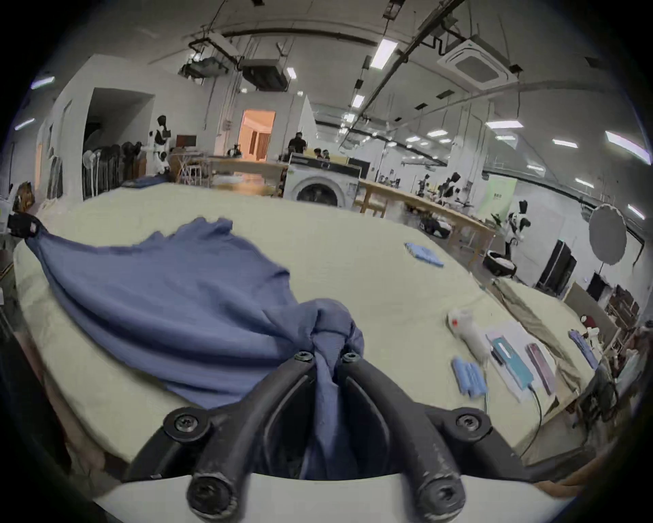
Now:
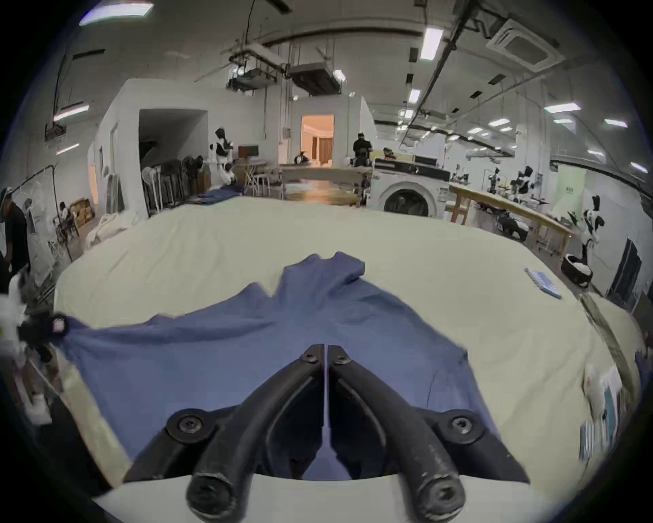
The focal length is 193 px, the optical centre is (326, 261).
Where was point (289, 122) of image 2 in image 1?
[231, 114]
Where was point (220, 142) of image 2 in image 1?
[160, 129]
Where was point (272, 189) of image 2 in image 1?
[203, 181]
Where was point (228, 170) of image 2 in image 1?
[163, 158]
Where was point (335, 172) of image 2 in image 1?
[258, 165]
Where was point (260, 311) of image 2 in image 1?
[157, 247]
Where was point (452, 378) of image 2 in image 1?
[263, 284]
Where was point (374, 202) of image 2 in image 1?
[288, 193]
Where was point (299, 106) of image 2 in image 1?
[244, 100]
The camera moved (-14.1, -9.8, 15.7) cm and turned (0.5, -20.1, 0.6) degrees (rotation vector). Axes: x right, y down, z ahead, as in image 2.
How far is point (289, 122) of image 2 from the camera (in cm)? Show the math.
Same point in image 1: (231, 114)
Lens distortion: too large to triangulate
Depth by eye: about 523.1 cm
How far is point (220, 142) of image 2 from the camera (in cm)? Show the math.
Same point in image 1: (160, 129)
Lens distortion: too large to triangulate
Depth by eye: about 288.8 cm
